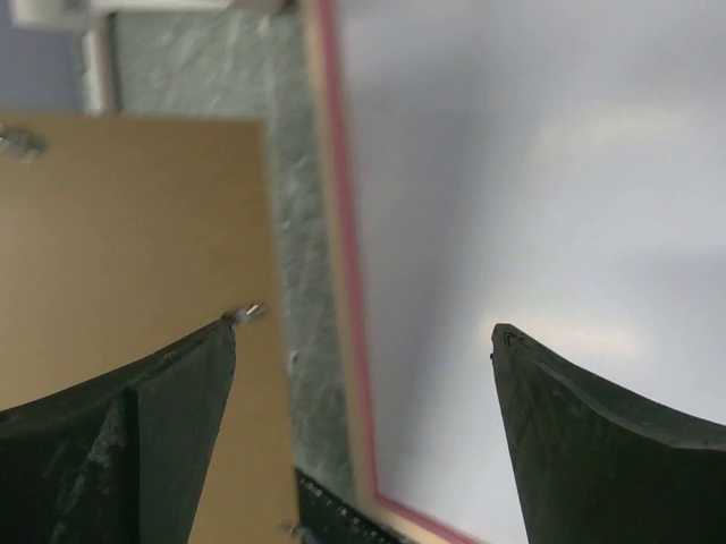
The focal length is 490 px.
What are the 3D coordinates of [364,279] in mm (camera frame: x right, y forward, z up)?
(2, 373, -6)

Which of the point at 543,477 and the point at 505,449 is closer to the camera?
the point at 543,477

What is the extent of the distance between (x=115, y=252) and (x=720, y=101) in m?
0.265

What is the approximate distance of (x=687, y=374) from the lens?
222 mm

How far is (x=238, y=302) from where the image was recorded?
0.245m

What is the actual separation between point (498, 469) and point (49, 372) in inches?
10.23

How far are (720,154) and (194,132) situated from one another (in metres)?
0.232

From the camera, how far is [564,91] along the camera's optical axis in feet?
0.776

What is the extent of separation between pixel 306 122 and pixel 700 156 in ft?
0.884

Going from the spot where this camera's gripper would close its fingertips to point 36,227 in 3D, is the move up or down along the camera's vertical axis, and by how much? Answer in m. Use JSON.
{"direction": "up", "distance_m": 0.037}

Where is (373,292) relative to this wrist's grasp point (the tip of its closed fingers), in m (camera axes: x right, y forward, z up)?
(0.009, 0.220, 0.002)

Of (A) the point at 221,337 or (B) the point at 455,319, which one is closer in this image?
(A) the point at 221,337

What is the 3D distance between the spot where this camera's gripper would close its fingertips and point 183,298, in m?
0.120

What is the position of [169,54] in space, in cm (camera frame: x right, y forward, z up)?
(-20.3, 52.1, 22.8)

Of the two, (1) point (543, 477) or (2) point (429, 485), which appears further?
(2) point (429, 485)

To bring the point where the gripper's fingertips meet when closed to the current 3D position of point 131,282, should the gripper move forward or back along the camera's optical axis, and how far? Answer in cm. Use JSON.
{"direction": "forward", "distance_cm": 7.6}

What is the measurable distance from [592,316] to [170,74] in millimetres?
486

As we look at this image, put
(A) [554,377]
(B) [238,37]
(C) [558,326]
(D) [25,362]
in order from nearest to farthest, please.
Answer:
(A) [554,377] < (D) [25,362] < (C) [558,326] < (B) [238,37]

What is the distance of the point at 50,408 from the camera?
8.2 cm

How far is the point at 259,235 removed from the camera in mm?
250

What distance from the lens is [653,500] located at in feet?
0.195

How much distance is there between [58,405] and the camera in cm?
8.4

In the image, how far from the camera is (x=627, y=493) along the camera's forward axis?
0.216ft

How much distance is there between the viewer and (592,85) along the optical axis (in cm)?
22.6

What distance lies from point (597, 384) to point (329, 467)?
41.5 centimetres

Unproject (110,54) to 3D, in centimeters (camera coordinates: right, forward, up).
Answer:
(-32.0, 63.1, 27.6)

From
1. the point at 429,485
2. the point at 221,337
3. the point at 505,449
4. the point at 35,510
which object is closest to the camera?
the point at 35,510
